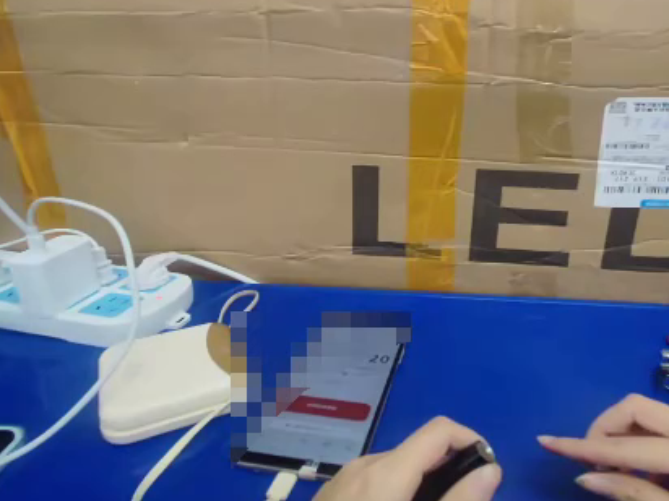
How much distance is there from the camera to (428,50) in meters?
0.367

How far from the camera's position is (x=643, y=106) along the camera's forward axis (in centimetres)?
35.8

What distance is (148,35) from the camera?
1.340 feet

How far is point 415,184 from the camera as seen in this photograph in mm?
452

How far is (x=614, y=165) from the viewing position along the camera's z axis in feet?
1.312

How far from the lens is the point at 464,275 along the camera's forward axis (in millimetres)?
503

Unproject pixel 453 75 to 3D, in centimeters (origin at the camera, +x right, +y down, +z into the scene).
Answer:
(9.5, -18.3, 37.6)

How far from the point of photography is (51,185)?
1.743ft

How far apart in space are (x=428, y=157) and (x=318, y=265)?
182 millimetres

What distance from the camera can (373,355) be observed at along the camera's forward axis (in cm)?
41.6

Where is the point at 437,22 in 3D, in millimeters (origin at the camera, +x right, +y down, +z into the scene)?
(78, -231, 351)

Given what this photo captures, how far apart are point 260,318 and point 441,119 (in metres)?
0.268

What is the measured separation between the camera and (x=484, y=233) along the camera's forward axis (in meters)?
0.471

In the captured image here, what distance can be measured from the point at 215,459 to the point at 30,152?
0.385 m

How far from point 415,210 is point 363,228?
5.6 centimetres

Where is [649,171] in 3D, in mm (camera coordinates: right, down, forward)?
(269, -83, 397)

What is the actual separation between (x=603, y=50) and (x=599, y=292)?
0.969 feet
